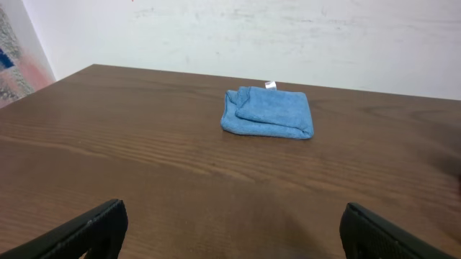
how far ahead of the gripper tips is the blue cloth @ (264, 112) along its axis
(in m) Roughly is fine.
approximately 0.32 meters
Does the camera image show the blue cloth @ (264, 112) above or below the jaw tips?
above
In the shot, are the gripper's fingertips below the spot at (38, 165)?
yes
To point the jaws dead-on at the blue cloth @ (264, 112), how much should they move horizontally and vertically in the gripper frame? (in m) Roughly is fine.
right by 0.06 meters, down by 0.08 meters
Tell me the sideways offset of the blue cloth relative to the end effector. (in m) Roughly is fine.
right by 0.06 meters
